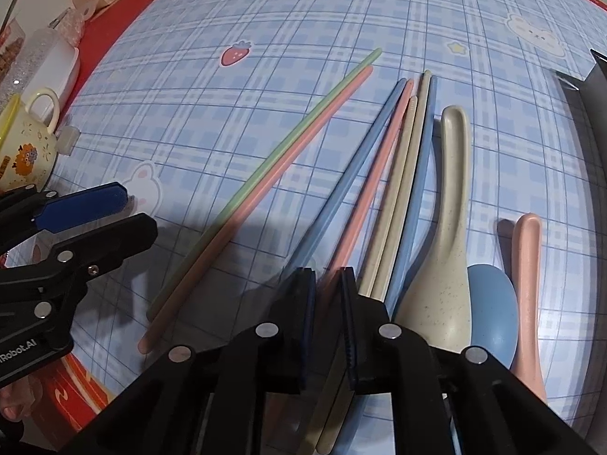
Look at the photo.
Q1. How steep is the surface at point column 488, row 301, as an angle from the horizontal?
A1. 26 degrees

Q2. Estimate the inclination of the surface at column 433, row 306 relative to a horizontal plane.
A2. 26 degrees

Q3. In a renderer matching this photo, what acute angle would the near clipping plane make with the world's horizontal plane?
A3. 19 degrees

